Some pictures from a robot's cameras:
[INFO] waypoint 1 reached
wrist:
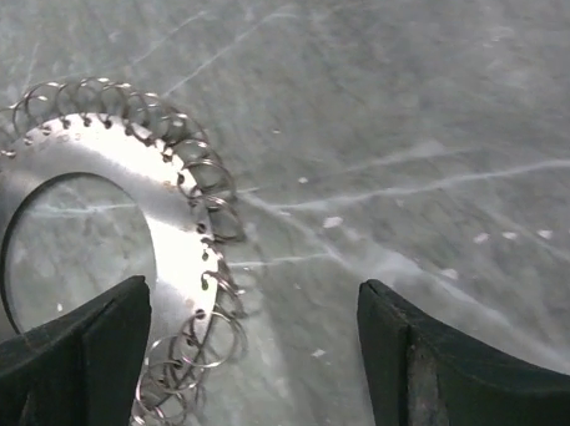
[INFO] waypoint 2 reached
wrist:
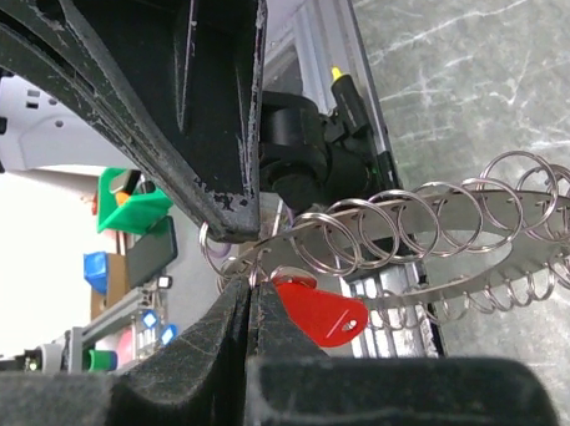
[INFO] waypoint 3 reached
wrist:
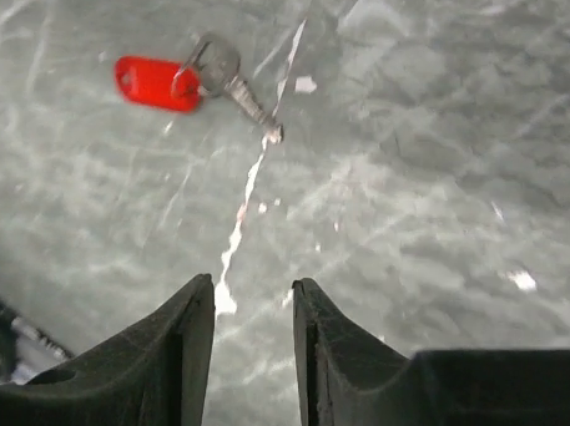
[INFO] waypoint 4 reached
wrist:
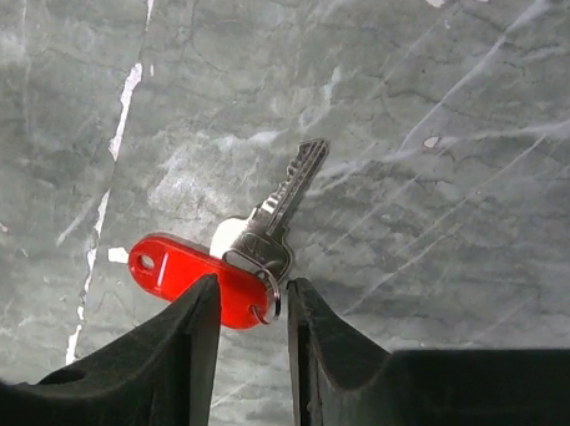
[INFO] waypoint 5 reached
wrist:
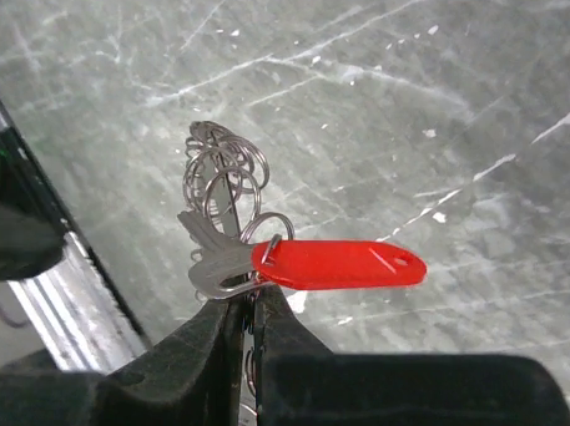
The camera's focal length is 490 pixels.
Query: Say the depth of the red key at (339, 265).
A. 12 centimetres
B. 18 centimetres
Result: A
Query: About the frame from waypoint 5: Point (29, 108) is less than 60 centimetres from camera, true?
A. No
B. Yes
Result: B
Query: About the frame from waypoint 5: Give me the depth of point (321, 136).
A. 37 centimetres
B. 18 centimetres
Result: A
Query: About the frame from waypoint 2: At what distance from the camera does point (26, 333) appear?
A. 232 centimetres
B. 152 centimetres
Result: A
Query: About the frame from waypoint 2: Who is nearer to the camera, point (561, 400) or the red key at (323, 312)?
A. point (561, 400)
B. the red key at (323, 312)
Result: B
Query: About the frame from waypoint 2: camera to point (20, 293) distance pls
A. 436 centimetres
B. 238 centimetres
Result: B
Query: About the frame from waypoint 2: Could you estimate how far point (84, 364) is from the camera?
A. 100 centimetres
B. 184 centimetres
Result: A
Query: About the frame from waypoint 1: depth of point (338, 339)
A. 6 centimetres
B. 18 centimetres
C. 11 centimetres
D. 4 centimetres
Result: B
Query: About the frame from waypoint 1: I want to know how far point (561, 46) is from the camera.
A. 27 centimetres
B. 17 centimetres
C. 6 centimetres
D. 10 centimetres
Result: B
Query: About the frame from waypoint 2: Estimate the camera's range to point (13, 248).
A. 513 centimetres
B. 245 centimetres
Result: B
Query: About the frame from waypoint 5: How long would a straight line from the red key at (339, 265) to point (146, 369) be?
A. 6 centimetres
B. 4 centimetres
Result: A
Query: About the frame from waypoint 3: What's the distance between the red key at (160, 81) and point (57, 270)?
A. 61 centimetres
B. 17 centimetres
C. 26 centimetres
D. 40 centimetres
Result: B
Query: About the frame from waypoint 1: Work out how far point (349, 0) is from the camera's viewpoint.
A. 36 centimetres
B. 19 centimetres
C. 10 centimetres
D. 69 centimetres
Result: B
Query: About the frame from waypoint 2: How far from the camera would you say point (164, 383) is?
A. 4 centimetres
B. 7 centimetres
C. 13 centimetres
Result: B
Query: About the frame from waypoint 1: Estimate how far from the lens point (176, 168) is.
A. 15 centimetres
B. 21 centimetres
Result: B
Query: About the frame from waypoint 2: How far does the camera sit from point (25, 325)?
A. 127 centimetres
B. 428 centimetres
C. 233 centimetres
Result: C
